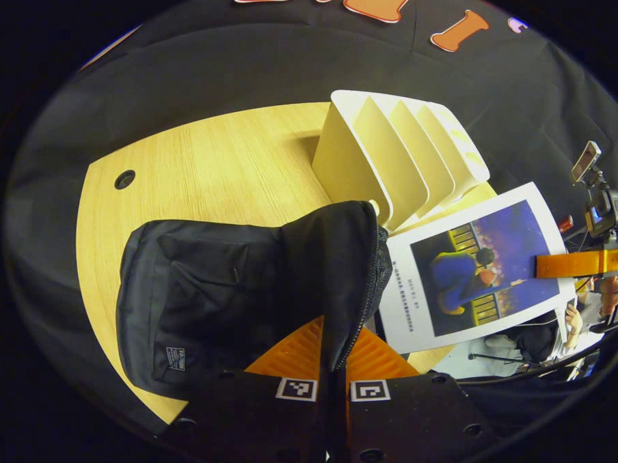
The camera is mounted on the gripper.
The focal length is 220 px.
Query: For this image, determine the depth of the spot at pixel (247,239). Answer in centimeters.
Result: 27.8 cm
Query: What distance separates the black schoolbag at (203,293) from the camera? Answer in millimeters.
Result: 255 mm
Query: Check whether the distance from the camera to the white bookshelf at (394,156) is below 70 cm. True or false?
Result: true
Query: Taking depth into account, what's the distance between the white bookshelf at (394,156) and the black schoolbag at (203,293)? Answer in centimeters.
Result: 36.9 cm
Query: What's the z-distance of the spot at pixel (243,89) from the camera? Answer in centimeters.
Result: 39.7 cm
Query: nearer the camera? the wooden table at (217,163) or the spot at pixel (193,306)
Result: the spot at pixel (193,306)
